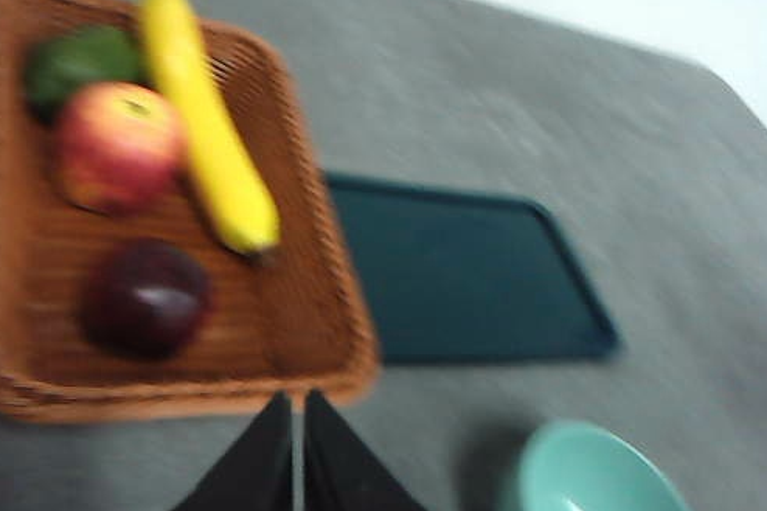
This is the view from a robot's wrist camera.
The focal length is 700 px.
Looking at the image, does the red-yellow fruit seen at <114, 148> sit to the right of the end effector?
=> no
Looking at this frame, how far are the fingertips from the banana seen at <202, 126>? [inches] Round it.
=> 13 inches
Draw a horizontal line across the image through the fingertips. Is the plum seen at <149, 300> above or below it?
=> above
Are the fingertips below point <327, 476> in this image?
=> no
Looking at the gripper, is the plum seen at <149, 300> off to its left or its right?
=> left
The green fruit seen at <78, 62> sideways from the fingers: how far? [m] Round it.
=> 0.13 metres to the left
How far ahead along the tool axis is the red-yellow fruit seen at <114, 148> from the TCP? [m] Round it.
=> 0.25 metres
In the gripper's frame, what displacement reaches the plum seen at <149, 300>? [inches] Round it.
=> 3 inches to the left, then 3 inches down, then 7 inches forward
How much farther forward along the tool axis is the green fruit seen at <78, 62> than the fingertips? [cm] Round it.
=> 31 centimetres
